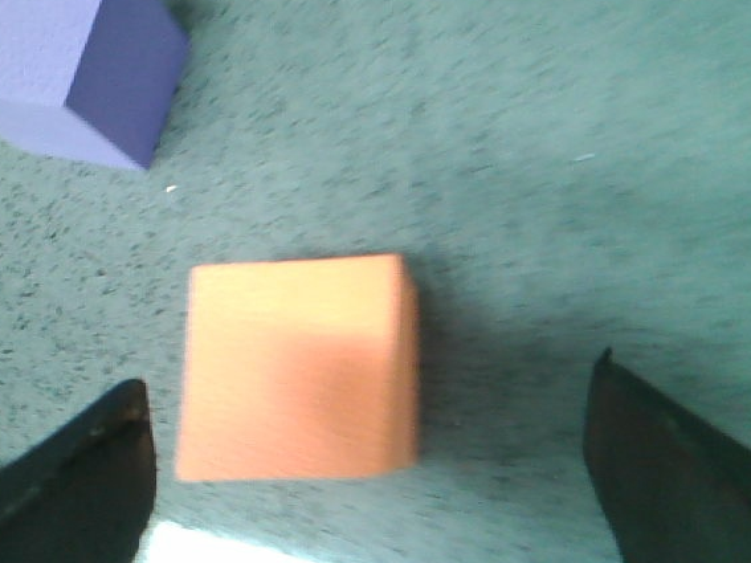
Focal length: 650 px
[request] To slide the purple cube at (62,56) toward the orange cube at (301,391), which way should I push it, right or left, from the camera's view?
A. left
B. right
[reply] B
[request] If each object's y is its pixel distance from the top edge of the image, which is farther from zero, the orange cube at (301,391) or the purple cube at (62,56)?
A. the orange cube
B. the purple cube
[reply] A
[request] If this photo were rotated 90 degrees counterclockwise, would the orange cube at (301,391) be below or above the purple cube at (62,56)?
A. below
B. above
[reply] B
